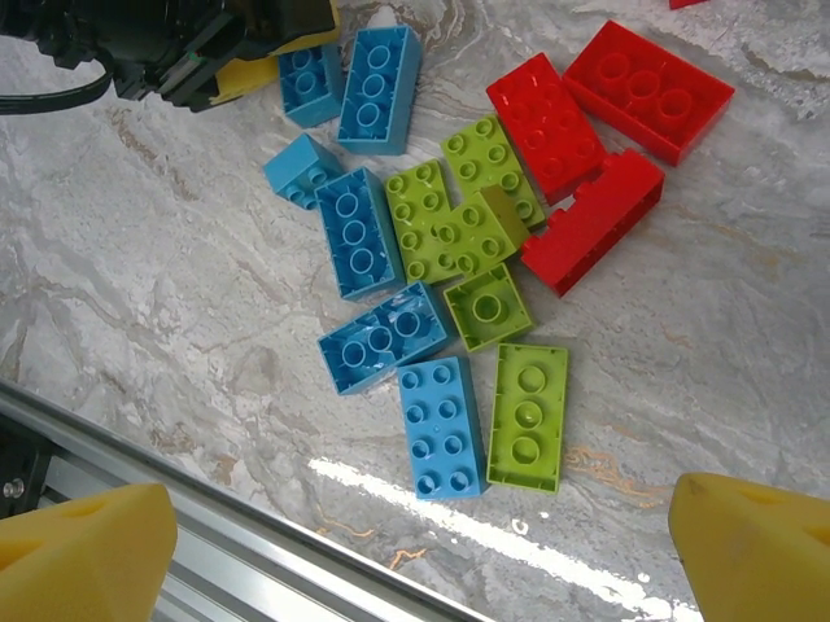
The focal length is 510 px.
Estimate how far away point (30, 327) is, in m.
0.38
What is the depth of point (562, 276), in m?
0.21
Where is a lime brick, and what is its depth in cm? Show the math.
Pixel: (532, 375)
Edges: (522, 486), (535, 346)
Apparent size = sqrt((535 - 522)^2 + (486 - 346)^2) = 141 px
Actual size: about 6.4 cm
Distance = focal length * actual size / apparent size = 510 * 6.4 / 141 = 23.1 cm
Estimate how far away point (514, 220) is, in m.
0.23
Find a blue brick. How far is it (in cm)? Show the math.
Pixel: (387, 55)
Edges: (369, 153), (391, 28)
Apparent size = sqrt((391 - 369)^2 + (153 - 28)^2) = 127 px
Actual size: about 6.7 cm
Distance = focal length * actual size / apparent size = 510 * 6.7 / 127 = 26.9 cm
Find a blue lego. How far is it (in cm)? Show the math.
Pixel: (407, 327)
Edges: (331, 373), (441, 307)
Apparent size = sqrt((441 - 331)^2 + (373 - 307)^2) = 128 px
Actual size: about 6.6 cm
Distance = focal length * actual size / apparent size = 510 * 6.6 / 128 = 26.3 cm
